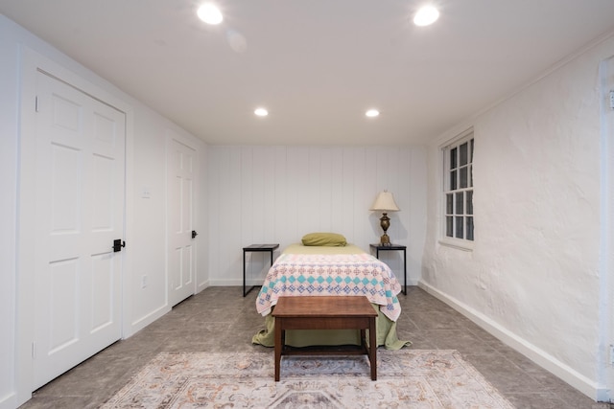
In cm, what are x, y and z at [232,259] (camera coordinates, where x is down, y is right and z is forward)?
(88, -119, 429)

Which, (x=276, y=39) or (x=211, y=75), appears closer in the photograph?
(x=276, y=39)

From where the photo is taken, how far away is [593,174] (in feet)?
5.49

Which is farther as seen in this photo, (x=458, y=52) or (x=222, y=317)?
(x=222, y=317)

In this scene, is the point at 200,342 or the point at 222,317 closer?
the point at 200,342

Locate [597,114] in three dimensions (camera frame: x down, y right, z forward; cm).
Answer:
(-56, 181, 167)

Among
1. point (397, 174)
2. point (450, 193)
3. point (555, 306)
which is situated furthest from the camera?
point (397, 174)

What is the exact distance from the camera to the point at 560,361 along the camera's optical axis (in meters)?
1.86

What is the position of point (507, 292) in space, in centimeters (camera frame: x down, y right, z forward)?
(78, 178, 238)

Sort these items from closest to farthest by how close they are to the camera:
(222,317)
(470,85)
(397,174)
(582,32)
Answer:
(582,32) → (470,85) → (222,317) → (397,174)

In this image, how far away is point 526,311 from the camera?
2.16 metres

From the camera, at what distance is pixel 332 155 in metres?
4.31

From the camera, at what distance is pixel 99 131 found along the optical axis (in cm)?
216

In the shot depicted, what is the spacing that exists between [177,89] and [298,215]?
2495mm

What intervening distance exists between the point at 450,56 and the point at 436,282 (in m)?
2.91

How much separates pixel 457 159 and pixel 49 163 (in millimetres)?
4069

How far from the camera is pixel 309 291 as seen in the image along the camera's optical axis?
231 cm

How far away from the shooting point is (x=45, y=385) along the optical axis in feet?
5.71

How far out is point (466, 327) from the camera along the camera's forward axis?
2682 mm

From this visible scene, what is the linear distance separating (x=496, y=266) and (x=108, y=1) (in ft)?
11.3

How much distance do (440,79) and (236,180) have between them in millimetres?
3146

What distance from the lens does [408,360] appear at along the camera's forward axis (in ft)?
6.79

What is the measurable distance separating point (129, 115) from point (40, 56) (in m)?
0.81
